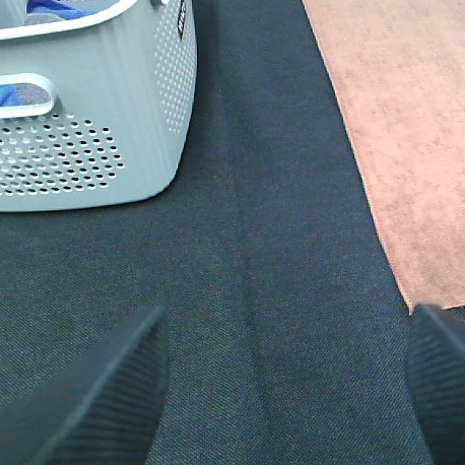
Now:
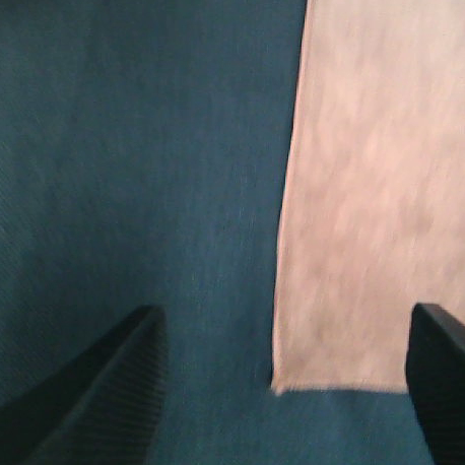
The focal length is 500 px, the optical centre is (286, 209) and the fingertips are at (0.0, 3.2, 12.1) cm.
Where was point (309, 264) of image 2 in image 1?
[405, 244]
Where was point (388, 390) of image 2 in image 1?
out of view
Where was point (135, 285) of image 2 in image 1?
[304, 285]
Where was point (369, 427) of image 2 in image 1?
out of view
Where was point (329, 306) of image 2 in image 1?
[432, 263]
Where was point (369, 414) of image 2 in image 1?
out of view
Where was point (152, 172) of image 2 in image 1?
[291, 231]
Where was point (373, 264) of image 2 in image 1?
[454, 231]
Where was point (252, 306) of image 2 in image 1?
[379, 276]
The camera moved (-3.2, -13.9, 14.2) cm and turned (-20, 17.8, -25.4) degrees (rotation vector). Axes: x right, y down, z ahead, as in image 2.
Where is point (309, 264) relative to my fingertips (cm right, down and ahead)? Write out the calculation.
Match in image 1: (405, 244)
Lens distortion: small
Corrected for the turn = (405, 244) rotated by (20, -17.8, 25.4) degrees = (264, 86)
Parallax in y = 86 - 264 = -178 px
Pixels from centre = 86 - 209 = -123 px
Depth = (focal length * move down - pixels from centre * move ahead) / parallax = (500 * (-13.9) - (-123) * 14.2) / (-178) = (-6950 - (-1746.6)) / (-178) = -5203.4 / (-178) = 29.2 cm
Right of the camera = (x - centre x) * depth / focal length = (309 - 286) * 29.2 / 500 = 1.3 cm
Down from the camera = (y - centre y) * depth / focal length = (264 - 209) * 29.2 / 500 = 3.2 cm
From the fingertips = (right, down, depth) - fingertips = (1.3, 3.2, 29.2) - (0.0, 3.2, 12.1) = (1.3, 0.0, 17.1) cm
Would closing now pinch that exact spot? no
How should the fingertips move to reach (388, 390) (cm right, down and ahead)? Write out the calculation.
Match in image 1: out of view, so can't triangulate
Depth by eye: about 29.4 cm
Right of the camera = (x - centre x) * depth / focal length = (388 - 286) * 29.4 / 500 = 6.0 cm
Down from the camera = (y - centre y) * depth / focal length = (390 - 209) * 29.4 / 500 = 10.6 cm
From the fingertips = (right, down, depth) - fingertips = (6.0, 10.6, 29.4) - (0.0, 3.2, 12.1) = (6.0, 7.4, 17.3) cm
Would closing now pinch that exact spot? no
